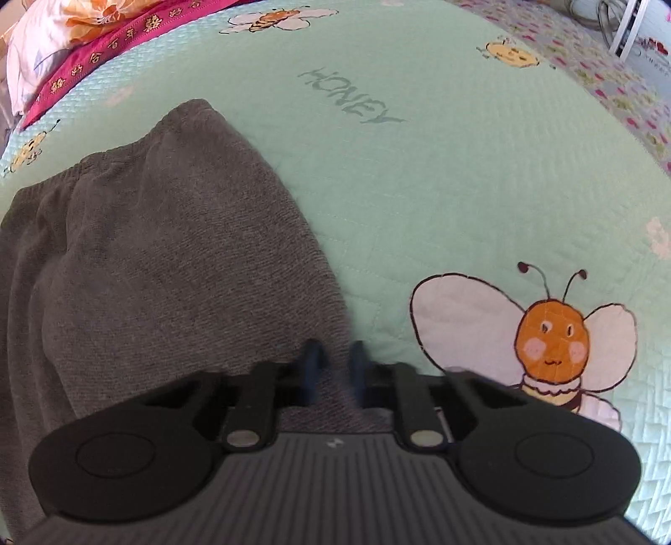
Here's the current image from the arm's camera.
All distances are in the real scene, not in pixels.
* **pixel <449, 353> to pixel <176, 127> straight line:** 11 inches
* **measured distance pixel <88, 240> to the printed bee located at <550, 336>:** 12 inches
